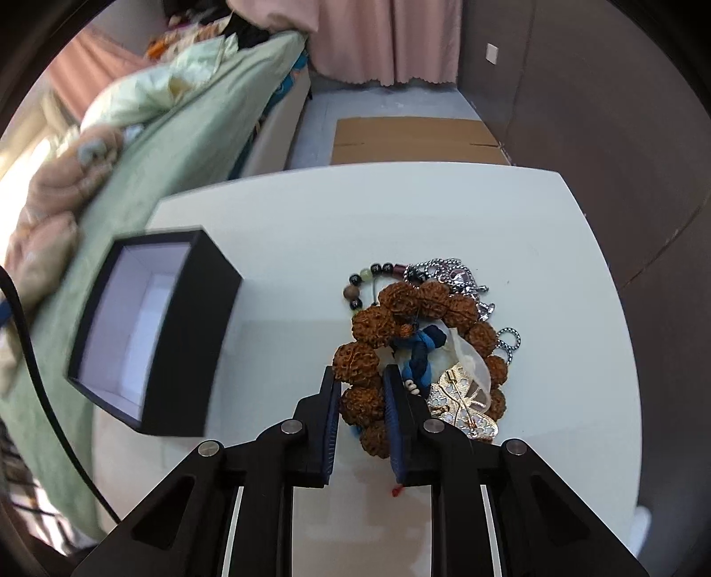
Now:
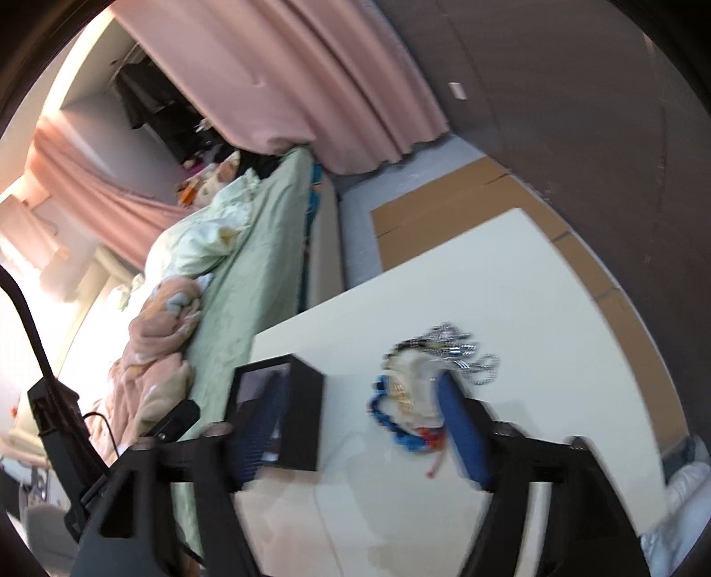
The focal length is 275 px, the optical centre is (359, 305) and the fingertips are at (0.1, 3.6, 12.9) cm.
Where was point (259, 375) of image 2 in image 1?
[147, 255]
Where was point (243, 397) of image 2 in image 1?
[118, 285]
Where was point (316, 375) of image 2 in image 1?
[230, 272]
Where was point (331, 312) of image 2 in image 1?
[272, 189]
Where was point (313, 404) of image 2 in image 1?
[215, 321]
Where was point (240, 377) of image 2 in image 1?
[119, 254]
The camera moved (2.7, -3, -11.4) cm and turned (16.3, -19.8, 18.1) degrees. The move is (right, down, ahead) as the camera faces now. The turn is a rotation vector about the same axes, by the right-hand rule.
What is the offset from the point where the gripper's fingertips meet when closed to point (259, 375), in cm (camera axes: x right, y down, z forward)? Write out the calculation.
In image 1: (147, 255)
Lens distortion: too large to triangulate
Estimated depth ≈ 32.1 cm
Right of the camera ≈ -12.5 cm
Down from the camera ≈ 8.8 cm
Offset = (right, down, depth) - fingertips = (-12.5, 8.8, 32.1) - (0.1, 3.6, 12.9) = (-12.6, 5.2, 19.2) cm
Is that point where the fingertips would close? no
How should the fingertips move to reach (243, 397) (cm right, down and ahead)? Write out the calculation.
In image 1: (118, 285)
Lens distortion: too large to triangulate
Estimated depth ≈ 31.0 cm
Right of the camera ≈ -14.6 cm
Down from the camera ≈ 11.5 cm
Offset = (right, down, depth) - fingertips = (-14.6, 11.5, 31.0) - (0.1, 3.6, 12.9) = (-14.7, 7.9, 18.1) cm
Is that point where the fingertips would close? no
